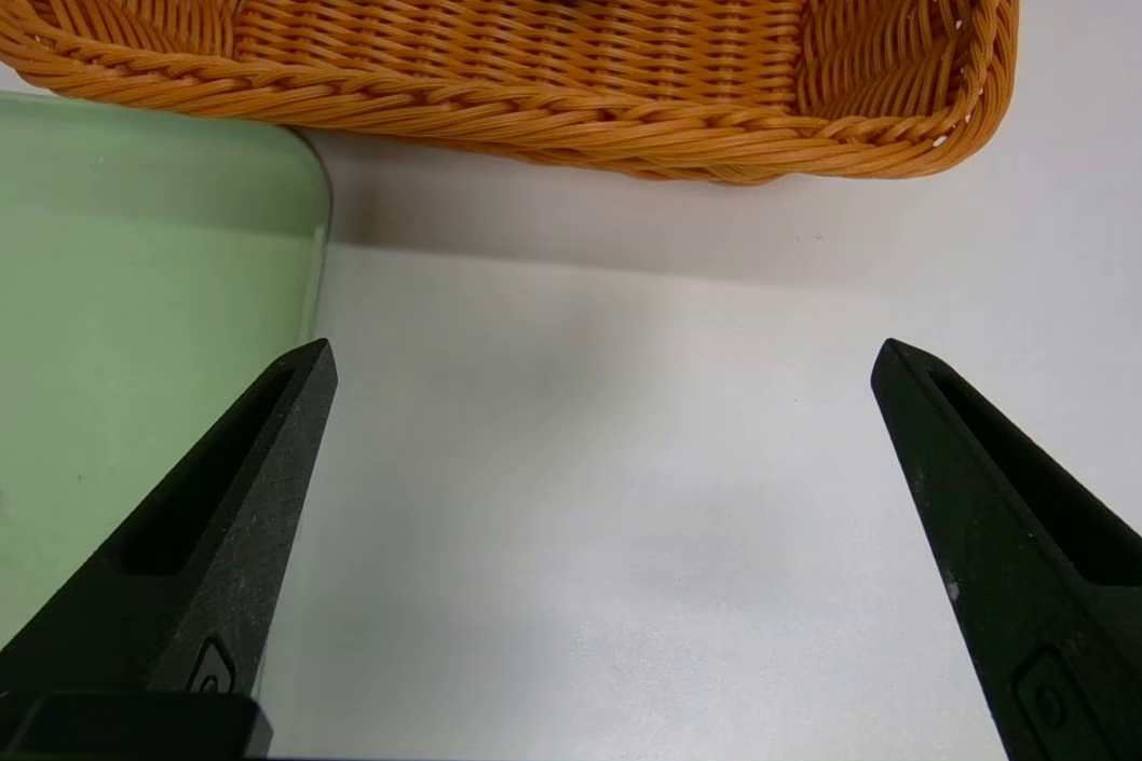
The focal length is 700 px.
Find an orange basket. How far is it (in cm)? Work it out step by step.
Location: (515, 108)
Edge pixels: (56, 93), (1013, 93)
Span in pixels = 1013 - 56 = 957 px
Real span ≈ 27.0 cm
Depth = focal length × real span / span in pixels = 700 × 27.0 / 957 = 19.7 cm
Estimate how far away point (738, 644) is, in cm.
25.9
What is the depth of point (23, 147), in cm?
27.9
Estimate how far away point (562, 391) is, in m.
0.272
